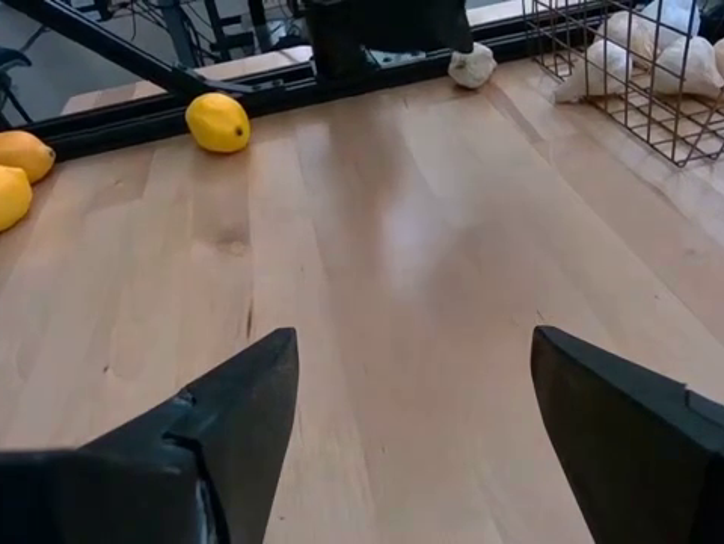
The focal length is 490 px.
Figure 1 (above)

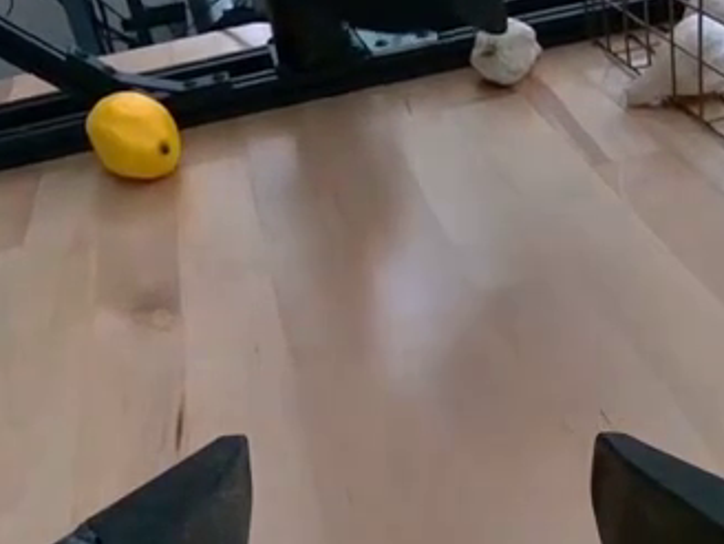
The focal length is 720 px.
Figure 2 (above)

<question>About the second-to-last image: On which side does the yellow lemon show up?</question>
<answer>left</answer>
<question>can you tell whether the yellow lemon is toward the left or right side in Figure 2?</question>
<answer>left</answer>
